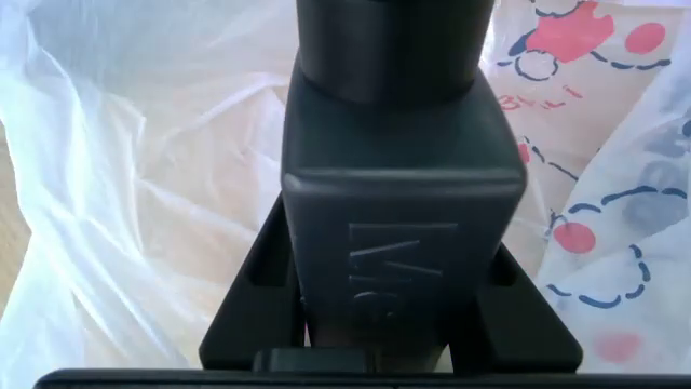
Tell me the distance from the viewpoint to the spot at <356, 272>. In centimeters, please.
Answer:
6.8 cm.
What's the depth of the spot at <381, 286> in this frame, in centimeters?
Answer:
7.2 cm.
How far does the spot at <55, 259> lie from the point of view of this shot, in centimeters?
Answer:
21.3 cm.
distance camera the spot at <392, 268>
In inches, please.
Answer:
2.7 in.
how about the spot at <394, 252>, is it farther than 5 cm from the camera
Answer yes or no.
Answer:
Yes.
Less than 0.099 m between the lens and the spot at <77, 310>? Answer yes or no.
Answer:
No.
